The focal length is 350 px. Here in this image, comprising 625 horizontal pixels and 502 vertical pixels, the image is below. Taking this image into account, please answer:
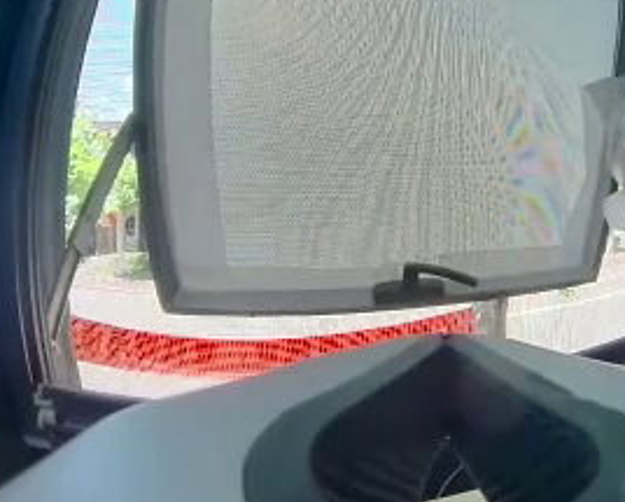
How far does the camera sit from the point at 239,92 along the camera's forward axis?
493mm

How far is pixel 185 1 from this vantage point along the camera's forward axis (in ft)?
1.424

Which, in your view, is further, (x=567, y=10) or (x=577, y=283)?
(x=577, y=283)

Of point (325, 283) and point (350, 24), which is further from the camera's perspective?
point (325, 283)

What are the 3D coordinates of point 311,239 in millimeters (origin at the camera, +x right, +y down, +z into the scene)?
(-2, -18, 588)

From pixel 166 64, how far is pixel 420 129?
387 mm

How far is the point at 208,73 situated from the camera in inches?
18.97

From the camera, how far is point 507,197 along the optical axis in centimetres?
53.8

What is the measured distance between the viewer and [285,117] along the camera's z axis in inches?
19.89

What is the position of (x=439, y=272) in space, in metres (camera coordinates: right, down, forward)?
(0.206, 0.041, 0.573)

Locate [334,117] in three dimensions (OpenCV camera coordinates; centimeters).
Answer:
(2.5, -19.2, 50.1)

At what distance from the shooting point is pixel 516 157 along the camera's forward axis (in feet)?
1.658

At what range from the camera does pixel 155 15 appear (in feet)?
1.401

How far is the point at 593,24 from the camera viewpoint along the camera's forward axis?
0.382 metres

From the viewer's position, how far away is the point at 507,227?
56.3cm

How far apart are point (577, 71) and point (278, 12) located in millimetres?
506

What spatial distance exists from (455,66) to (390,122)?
0.136 metres

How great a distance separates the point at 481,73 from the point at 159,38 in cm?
47.9

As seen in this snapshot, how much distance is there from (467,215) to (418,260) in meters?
0.114

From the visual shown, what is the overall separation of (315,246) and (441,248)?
0.694 feet

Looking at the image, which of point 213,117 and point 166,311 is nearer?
point 213,117
